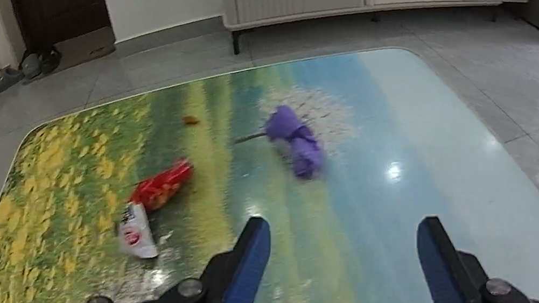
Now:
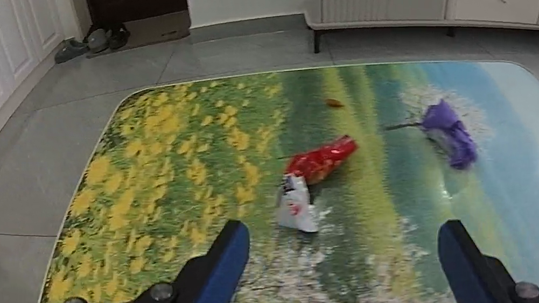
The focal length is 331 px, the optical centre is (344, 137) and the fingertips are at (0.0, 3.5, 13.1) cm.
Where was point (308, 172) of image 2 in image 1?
[147, 199]
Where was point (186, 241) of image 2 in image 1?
[61, 270]
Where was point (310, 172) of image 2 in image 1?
[149, 198]
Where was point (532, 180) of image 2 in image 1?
[393, 183]
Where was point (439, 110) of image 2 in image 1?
[277, 118]
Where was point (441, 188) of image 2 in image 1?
[283, 203]
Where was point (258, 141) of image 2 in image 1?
[120, 168]
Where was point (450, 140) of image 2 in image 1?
[292, 149]
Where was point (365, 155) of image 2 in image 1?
[210, 174]
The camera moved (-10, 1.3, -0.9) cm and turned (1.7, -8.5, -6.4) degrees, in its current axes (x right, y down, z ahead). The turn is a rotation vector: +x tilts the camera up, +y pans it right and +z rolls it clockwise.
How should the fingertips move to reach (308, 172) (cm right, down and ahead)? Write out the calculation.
In image 1: (147, 199)
Lens distortion: too large to triangulate
Estimated depth ≈ 26.2 cm
Right of the camera = (x - centre x) · depth / focal length = (308 - 344) · 26.2 / 331 = -2.8 cm
Down from the camera = (y - centre y) · depth / focal length = (172 - 137) · 26.2 / 331 = 2.8 cm
Offset = (right, down, depth) - fingertips = (-2.8, 2.8, 26.2) - (0.0, 3.5, 13.1) = (-2.8, -0.7, 13.1) cm
Between the fingers? no
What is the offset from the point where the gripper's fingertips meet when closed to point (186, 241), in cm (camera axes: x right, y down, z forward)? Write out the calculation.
In image 1: (61, 270)
Lens distortion: too large to triangulate
Estimated depth ≈ 22.8 cm
Right of the camera ≈ -12.3 cm
Down from the camera ≈ 8.1 cm
Offset = (right, down, depth) - fingertips = (-12.3, 8.1, 22.8) - (0.0, 3.5, 13.1) = (-12.3, 4.6, 9.7) cm
Between the fingers? no
